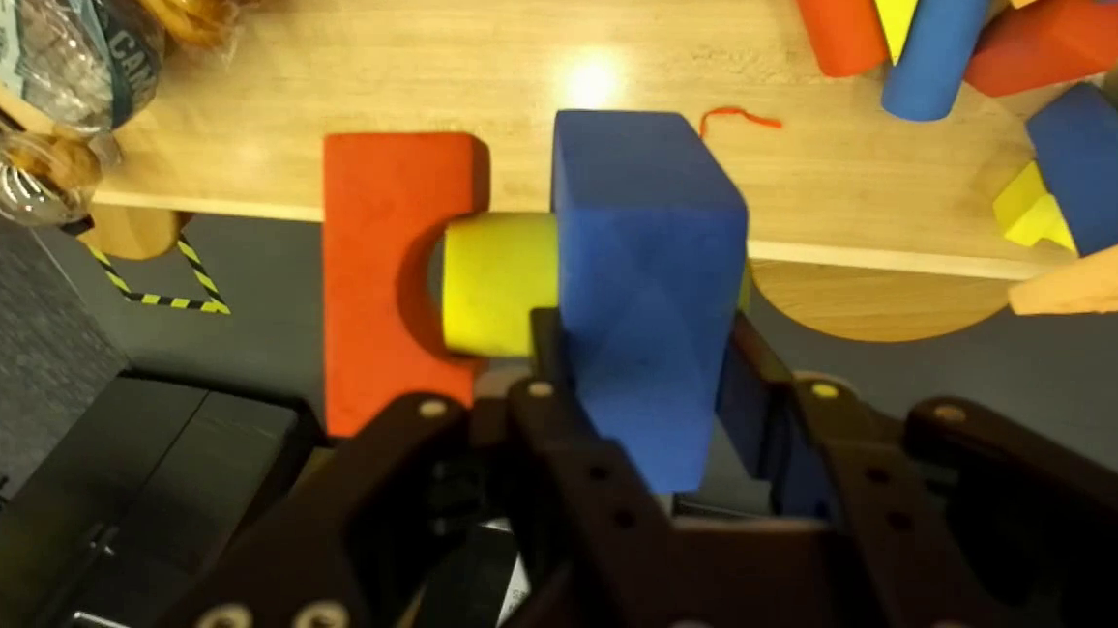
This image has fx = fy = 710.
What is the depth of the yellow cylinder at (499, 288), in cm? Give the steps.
True span ≈ 3.4 cm
Endpoints: (499, 213), (499, 356)
Span in the image = 356 − 213 = 143 px
Distance from the camera = focal length × true span ÷ span in the image = 710 × 3.4 ÷ 143 = 16.9 cm
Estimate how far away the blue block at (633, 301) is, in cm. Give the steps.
True span ≈ 3.8 cm
Endpoints: (557, 301), (737, 301)
Span in the image = 737 − 557 = 180 px
Distance from the camera = focal length × true span ÷ span in the image = 710 × 3.8 ÷ 180 = 15.0 cm
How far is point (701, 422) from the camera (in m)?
0.16
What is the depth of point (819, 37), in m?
0.40
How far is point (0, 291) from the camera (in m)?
2.84
